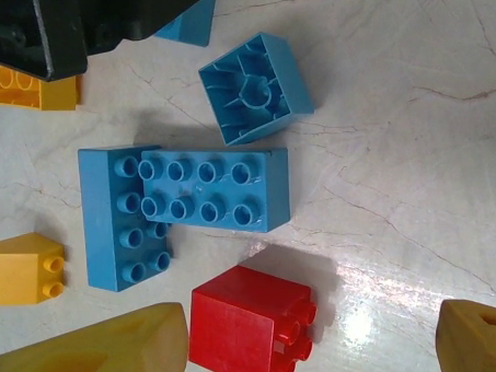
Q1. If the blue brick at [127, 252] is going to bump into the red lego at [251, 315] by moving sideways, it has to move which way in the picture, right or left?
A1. right

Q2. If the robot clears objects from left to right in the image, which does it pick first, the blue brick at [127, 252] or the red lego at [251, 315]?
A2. the blue brick

